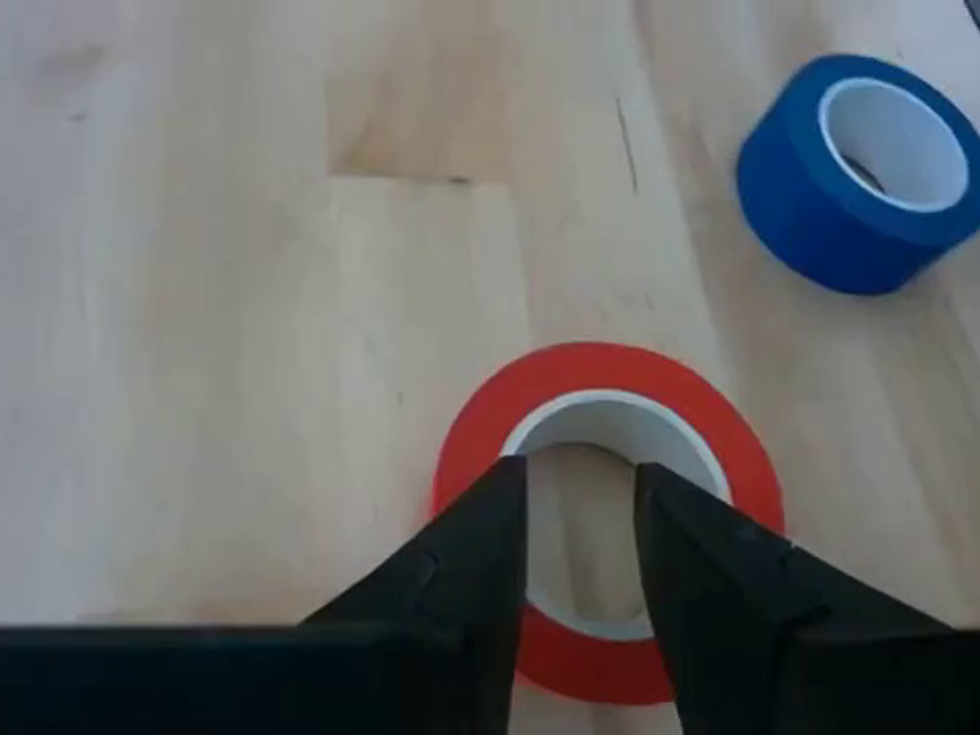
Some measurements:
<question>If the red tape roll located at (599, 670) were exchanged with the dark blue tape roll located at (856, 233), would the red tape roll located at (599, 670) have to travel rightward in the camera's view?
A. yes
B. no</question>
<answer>A.</answer>
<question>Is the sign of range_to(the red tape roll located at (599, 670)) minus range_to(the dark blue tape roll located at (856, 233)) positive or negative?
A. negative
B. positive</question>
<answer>A.</answer>
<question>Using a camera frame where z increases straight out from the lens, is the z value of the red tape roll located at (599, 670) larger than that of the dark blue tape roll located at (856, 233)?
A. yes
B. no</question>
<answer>B.</answer>
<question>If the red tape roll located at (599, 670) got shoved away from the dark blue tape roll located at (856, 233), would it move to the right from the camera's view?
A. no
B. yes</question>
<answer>A.</answer>
